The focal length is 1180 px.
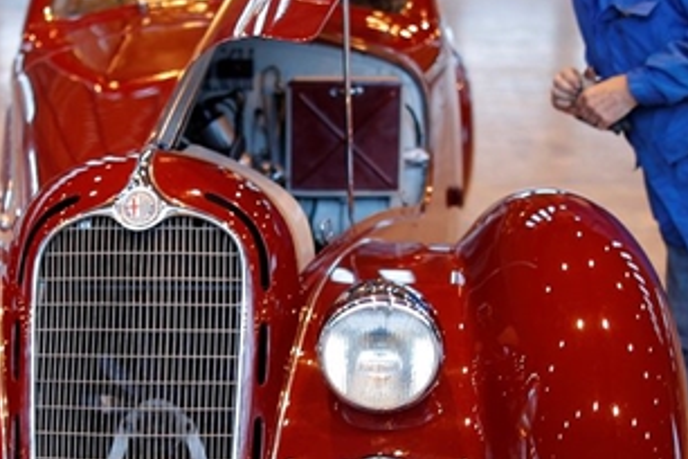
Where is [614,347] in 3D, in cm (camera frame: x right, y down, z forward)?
(47, 21, 210)

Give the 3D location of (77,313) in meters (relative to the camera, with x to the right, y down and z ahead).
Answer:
(-0.47, 0.15, 2.05)

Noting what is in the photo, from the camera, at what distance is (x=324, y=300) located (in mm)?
2249

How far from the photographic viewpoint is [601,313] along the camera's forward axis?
7.05ft

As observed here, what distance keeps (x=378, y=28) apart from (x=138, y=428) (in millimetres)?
2268

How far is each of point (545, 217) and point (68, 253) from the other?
0.94 meters

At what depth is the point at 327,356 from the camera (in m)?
2.04

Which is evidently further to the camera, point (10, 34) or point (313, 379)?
point (10, 34)

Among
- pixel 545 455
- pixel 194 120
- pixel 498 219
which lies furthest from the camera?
pixel 194 120

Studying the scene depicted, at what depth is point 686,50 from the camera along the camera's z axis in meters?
2.65

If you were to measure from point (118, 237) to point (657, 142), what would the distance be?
1.37 meters

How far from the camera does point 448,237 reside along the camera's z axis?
372 cm

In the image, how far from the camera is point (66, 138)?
348 cm

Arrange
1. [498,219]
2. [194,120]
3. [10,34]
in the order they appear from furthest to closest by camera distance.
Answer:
[10,34], [194,120], [498,219]

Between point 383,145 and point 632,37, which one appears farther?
point 383,145

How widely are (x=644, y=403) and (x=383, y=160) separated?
1698 mm

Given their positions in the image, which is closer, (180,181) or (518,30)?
(180,181)

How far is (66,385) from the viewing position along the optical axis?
2.03 meters

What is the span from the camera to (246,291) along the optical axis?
81.6 inches

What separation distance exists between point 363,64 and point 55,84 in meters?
0.99

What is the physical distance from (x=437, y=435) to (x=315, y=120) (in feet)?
5.25

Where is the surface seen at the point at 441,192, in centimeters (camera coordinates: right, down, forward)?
(30, -11, 376)

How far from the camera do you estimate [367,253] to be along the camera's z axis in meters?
2.47
